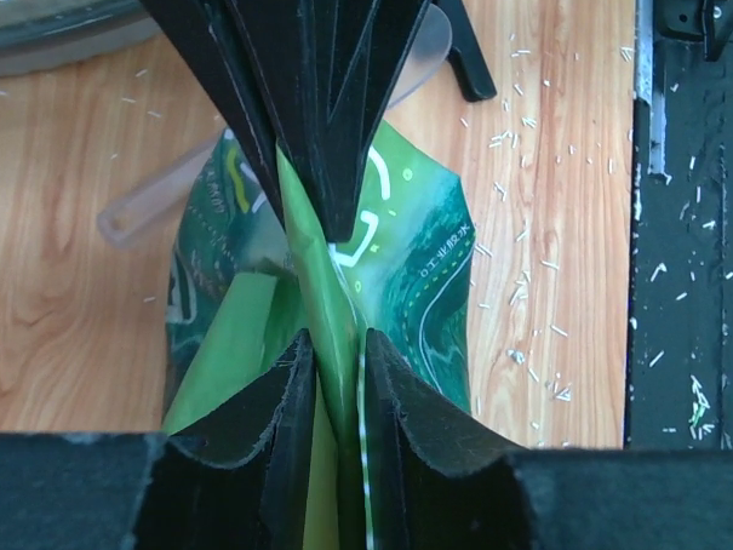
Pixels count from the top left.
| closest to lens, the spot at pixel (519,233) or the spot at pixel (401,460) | spot at pixel (401,460) |
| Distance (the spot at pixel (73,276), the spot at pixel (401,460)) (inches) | 11.5 |
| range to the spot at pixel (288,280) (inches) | 6.6 |
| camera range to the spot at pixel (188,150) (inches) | 12.5 |
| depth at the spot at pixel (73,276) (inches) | 11.7 |
